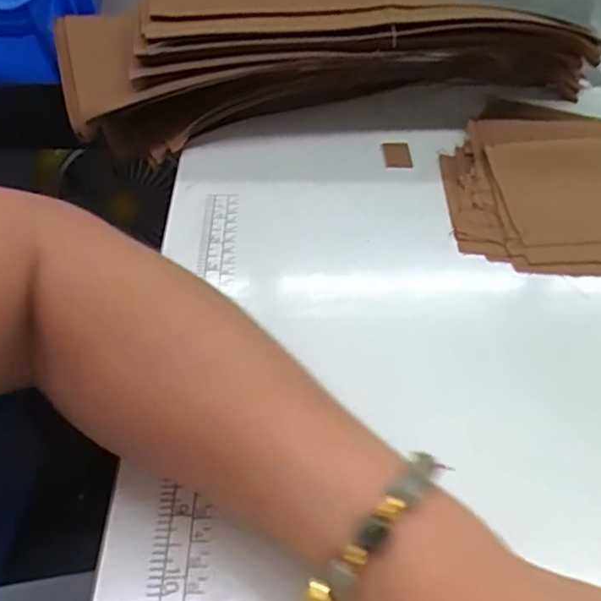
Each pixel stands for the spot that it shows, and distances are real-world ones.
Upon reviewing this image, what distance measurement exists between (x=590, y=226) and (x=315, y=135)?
0.213 meters

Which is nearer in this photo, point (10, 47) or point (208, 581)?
point (208, 581)

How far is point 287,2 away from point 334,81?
8.7 cm

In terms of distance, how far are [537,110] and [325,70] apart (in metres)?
0.200

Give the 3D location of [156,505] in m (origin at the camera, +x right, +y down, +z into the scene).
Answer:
(-0.063, 0.089, 0.266)

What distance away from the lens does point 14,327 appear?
0.241 m

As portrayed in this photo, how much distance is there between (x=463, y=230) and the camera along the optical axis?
397 mm

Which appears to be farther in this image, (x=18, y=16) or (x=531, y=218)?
(x=18, y=16)

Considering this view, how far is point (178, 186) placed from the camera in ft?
1.363

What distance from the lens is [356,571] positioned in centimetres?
19.6

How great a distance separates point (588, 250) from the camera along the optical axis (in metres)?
0.384

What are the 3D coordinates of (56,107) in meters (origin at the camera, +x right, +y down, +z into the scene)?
(-0.224, -0.177, 0.545)

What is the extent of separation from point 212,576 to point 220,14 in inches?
14.60

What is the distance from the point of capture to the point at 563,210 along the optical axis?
397 millimetres

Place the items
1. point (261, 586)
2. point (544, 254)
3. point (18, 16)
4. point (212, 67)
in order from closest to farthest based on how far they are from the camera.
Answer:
point (261, 586), point (544, 254), point (212, 67), point (18, 16)

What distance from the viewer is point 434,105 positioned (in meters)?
0.518

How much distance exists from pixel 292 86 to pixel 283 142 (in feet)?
0.145

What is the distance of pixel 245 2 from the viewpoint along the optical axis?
17.39 inches

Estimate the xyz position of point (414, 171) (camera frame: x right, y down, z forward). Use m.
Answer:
(0.084, -0.095, 0.440)

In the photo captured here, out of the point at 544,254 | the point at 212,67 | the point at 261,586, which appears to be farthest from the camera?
the point at 212,67

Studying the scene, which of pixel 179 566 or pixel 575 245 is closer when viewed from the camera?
pixel 179 566

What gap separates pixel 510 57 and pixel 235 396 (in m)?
0.407

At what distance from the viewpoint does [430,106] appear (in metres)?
0.517
